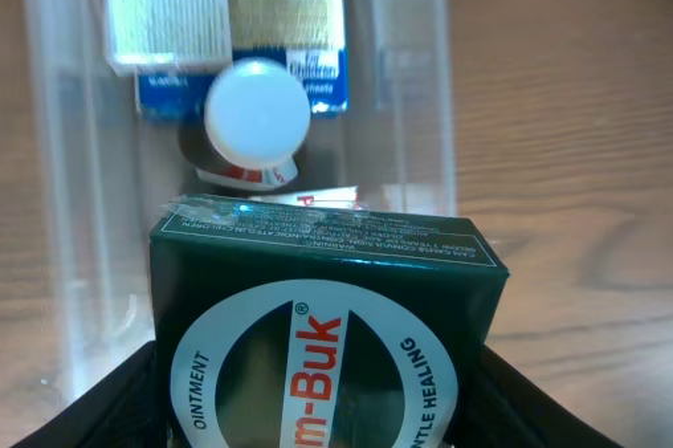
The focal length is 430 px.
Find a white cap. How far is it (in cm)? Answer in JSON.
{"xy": [258, 104], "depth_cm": 12.7}
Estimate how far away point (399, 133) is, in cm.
25.1
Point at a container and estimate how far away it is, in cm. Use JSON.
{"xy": [117, 170], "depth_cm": 22.4}
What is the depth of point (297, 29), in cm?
20.6
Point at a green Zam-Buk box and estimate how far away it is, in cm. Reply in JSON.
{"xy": [326, 304], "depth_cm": 7.0}
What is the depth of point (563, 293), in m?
0.275
